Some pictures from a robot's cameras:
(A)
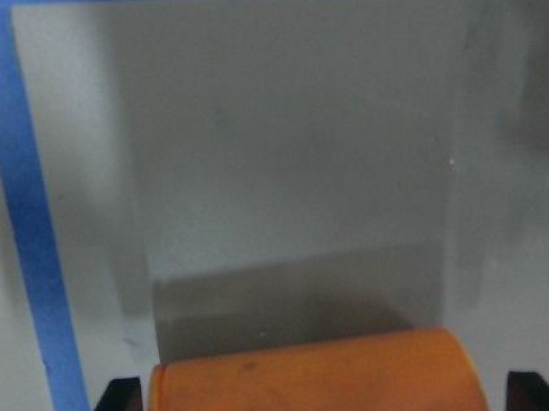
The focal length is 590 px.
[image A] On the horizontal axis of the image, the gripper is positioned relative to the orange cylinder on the left.
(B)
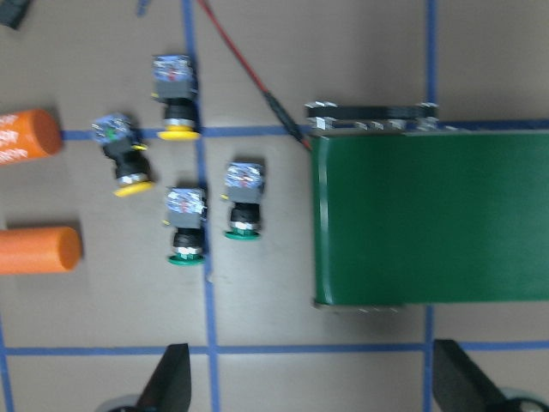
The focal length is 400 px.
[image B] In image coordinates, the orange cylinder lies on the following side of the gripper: left.
